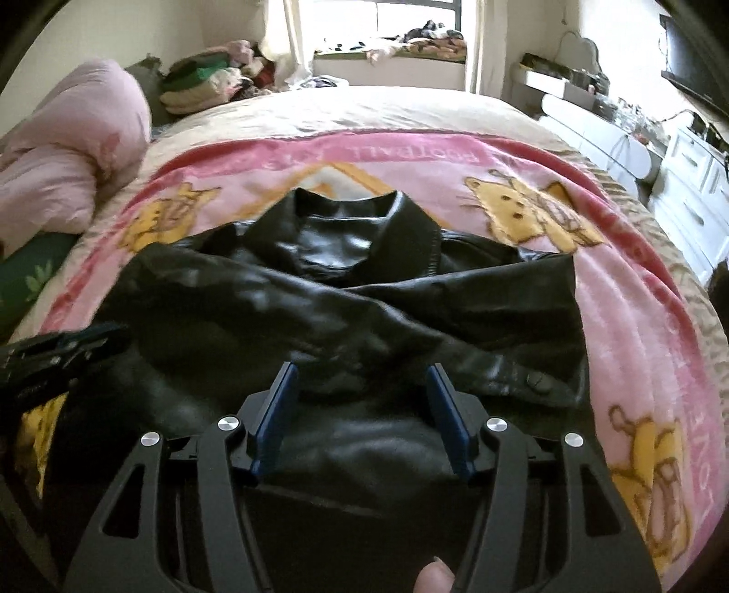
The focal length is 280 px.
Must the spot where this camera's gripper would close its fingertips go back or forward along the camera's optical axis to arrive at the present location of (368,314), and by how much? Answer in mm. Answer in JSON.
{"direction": "forward", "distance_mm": 54}

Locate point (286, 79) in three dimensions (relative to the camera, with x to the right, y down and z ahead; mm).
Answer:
(-625, -1829, 1723)

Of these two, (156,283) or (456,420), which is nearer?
(456,420)

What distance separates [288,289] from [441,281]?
4.31 inches

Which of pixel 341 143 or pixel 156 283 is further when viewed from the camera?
pixel 341 143

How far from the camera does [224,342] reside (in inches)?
6.91

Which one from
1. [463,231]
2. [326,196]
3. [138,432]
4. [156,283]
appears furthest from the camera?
[326,196]

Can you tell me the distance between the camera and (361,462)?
122mm

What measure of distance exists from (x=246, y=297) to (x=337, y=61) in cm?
270.7

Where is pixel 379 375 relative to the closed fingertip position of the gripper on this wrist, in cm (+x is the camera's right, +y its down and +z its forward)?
(0.9, 0.8, 3.1)

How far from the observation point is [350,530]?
0.320 feet

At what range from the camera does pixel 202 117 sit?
1.09 m

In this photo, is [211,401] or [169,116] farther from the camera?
[169,116]

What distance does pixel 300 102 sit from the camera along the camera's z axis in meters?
0.92

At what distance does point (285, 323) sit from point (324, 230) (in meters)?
0.14

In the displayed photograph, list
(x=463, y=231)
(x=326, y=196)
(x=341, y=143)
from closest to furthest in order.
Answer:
(x=463, y=231) < (x=326, y=196) < (x=341, y=143)

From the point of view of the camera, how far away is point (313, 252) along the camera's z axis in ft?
0.82

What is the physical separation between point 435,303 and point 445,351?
42 millimetres

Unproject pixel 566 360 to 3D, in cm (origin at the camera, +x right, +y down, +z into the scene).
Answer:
(14.0, 4.2, 15.1)

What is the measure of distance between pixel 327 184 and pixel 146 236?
294 millimetres

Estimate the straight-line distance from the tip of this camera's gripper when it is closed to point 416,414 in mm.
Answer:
43

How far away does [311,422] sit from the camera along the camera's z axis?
0.14 metres

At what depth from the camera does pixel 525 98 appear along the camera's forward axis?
5.630 feet

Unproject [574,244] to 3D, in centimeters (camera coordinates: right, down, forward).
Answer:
(25.8, -6.7, 26.4)

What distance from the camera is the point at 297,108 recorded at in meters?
0.83

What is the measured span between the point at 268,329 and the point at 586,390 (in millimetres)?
223

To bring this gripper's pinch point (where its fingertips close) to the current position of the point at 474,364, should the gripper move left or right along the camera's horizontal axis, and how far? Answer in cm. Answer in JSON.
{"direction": "right", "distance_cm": 5.9}
